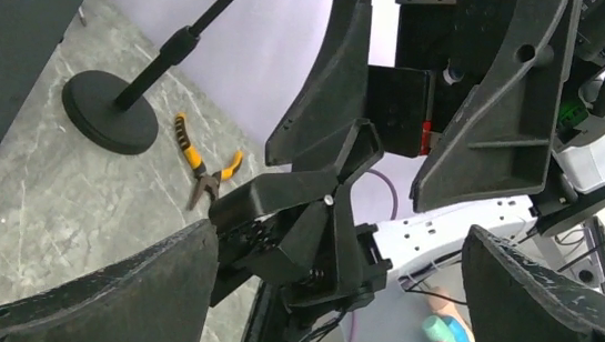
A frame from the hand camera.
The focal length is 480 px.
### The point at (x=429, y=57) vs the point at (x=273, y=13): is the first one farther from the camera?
Nope.

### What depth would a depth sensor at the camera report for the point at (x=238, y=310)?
21.9 inches.

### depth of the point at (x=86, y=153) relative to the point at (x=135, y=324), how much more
16.7 inches.

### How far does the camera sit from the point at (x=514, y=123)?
8.1 inches.

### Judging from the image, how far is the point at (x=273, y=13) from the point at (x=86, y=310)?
27.3 inches.

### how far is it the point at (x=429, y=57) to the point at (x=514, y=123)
3.0 inches.

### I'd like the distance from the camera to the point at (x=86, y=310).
3.3 inches.

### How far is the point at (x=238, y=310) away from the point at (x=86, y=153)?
9.2 inches.

